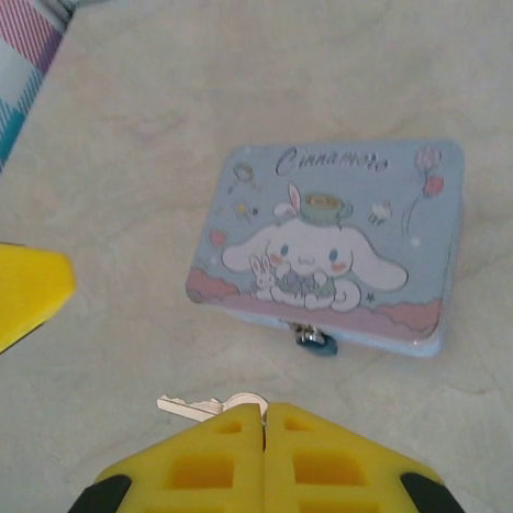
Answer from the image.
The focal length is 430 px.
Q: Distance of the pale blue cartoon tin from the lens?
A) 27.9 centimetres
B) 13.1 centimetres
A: A
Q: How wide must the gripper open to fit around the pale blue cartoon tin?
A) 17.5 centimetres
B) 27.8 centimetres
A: A
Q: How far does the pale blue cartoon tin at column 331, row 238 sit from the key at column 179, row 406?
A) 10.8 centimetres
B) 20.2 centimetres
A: B
